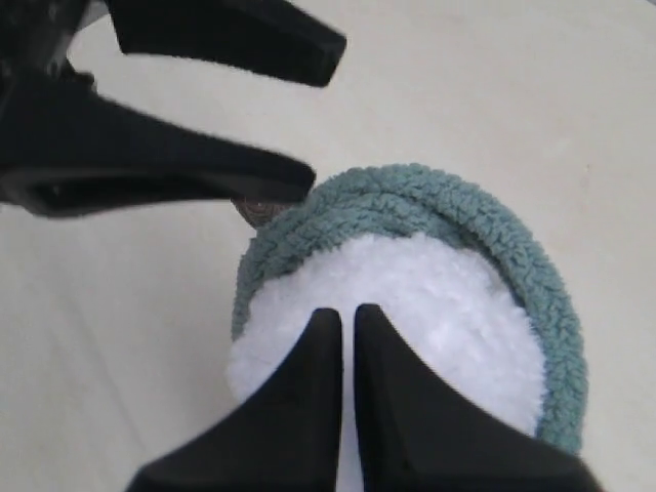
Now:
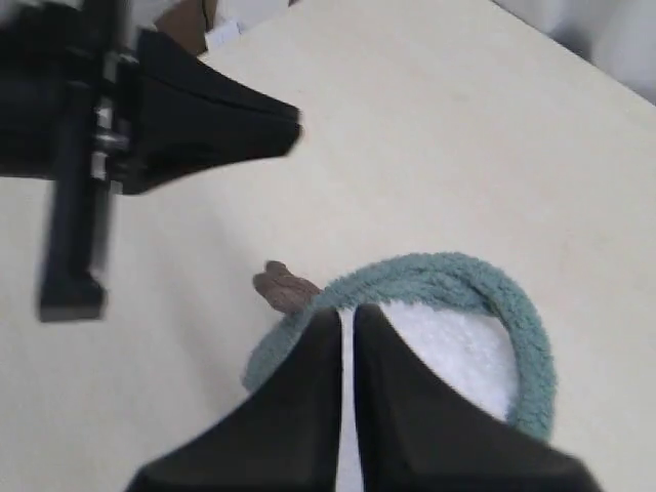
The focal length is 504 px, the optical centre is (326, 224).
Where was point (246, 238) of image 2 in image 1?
hidden
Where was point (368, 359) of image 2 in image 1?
on the gripper
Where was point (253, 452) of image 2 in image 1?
on the gripper
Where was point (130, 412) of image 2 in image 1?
[77, 377]
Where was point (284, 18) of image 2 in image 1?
out of view
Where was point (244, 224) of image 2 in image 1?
hidden
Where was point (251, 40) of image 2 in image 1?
out of view
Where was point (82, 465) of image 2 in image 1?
[22, 438]
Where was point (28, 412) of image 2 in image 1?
out of view
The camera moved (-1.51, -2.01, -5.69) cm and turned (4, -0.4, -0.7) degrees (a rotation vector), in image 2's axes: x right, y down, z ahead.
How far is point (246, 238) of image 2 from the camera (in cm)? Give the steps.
Same point in image 1: hidden, so can't triangulate
Estimated depth ≈ 45.8 cm
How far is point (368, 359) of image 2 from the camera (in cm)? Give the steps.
Same point in image 1: it moves with the camera, so can't triangulate
Estimated depth ≈ 9.0 cm
